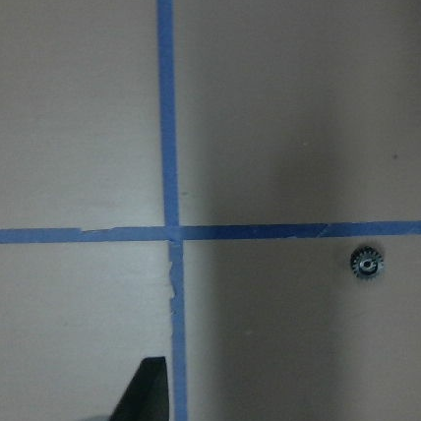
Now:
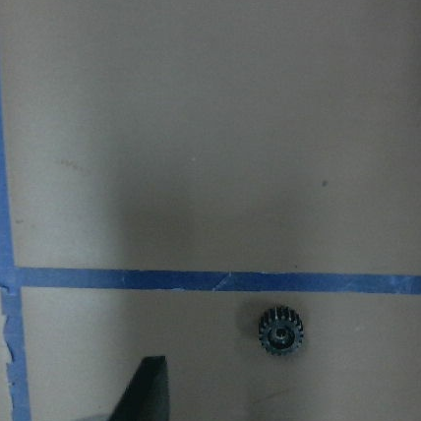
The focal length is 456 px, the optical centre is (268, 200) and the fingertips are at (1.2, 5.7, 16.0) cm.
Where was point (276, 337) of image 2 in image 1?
[364, 267]
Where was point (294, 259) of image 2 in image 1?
[374, 211]
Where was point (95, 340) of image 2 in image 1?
[234, 278]
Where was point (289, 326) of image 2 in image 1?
[373, 258]
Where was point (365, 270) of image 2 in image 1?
out of view
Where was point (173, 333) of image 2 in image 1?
[289, 270]
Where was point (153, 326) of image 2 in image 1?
[275, 265]
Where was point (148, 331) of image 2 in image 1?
[271, 269]
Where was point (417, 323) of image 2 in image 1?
out of view
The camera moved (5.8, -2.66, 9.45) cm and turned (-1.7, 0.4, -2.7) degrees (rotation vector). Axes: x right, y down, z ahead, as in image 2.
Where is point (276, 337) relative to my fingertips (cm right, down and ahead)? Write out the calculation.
In image 1: (364, 267)
Lens distortion: small
With the camera's turn undone = (364, 267) rotated by (1.7, -0.4, 2.7) degrees = (357, 257)
Disparity in x = 357 − 276 = 81 px
Pixels from centre = 357 − 268 = 89 px
Depth = (focal length × move right − pixels from centre × move ahead) ÷ disparity = (456 × 5.8 − 89 × 9.45) ÷ 81 = (2644.8 − 841.05) ÷ 81 = 1803.75 ÷ 81 = 22.3 cm
Right of the camera = (x − centre x) × depth ÷ focal length = (276 − 268) × 22.3 ÷ 456 = 0.4 cm
Down from the camera = (y − centre y) × depth ÷ focal length = (337 − 200) × 22.3 ÷ 456 = 6.7 cm
Offset = (right, down, depth) − fingertips = (0.4, 6.7, 22.3) − (1.2, 5.7, 16.0) = (-0.8, 1.0, 6.3) cm
Would closing now pinch that exact spot? no
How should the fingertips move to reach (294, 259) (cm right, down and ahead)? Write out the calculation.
In image 1: (374, 211)
Lens distortion: small
With the camera's turn undone = (374, 211) rotated by (1.7, -0.4, 2.7) degrees = (370, 202)
Disparity in x = 370 − 294 = 76 px
Pixels from centre = 370 − 268 = 102 px
Depth = (focal length × move right − pixels from centre × move ahead) ÷ disparity = (456 × 5.8 − 102 × 9.45) ÷ 76 = (2644.8 − 963.9) ÷ 76 = 1680.9 ÷ 76 = 22.1 cm
Right of the camera = (x − centre x) × depth ÷ focal length = (294 − 268) × 22.1 ÷ 456 = 1.3 cm
Down from the camera = (y − centre y) × depth ÷ focal length = (259 − 200) × 22.1 ÷ 456 = 2.9 cm
Offset = (right, down, depth) − fingertips = (1.3, 2.9, 22.1) − (1.2, 5.7, 16.0) = (0.1, -2.8, 6.1) cm
Would closing now pinch that exact spot? no
